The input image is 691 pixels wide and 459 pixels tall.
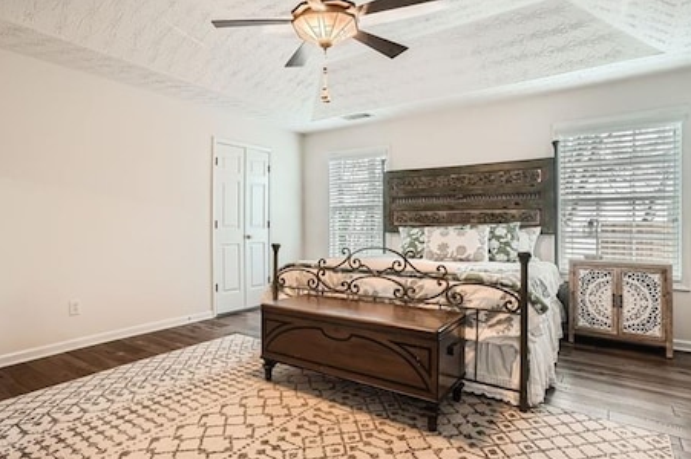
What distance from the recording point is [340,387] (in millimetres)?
3042

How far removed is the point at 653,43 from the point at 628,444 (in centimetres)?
313

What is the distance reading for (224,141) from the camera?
5321 mm

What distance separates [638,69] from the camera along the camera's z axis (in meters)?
4.22

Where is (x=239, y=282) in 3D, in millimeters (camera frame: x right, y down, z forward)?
(-1472, 722, 5632)

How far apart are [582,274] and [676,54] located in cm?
206

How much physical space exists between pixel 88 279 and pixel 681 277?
18.7 feet

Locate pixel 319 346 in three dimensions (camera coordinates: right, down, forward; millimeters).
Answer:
(-193, 795, 2855)

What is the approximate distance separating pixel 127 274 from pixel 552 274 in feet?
13.9

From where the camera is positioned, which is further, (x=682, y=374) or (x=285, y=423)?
(x=682, y=374)

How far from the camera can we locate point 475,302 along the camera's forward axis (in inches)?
115

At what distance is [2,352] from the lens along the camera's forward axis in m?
3.30

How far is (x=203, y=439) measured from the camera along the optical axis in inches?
89.4

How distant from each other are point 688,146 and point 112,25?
5255mm

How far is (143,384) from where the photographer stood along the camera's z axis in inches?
119

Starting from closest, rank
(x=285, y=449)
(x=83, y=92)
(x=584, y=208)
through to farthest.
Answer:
1. (x=285, y=449)
2. (x=83, y=92)
3. (x=584, y=208)

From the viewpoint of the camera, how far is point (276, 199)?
6.24 meters

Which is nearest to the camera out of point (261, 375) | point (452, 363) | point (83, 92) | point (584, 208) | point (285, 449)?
point (285, 449)

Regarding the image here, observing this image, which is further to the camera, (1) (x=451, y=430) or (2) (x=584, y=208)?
(2) (x=584, y=208)

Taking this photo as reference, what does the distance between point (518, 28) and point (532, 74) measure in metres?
0.53

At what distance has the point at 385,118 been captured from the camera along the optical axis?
230 inches

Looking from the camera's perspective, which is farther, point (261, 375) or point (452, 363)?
point (261, 375)

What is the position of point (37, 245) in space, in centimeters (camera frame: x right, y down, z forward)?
(-280, 15, 354)
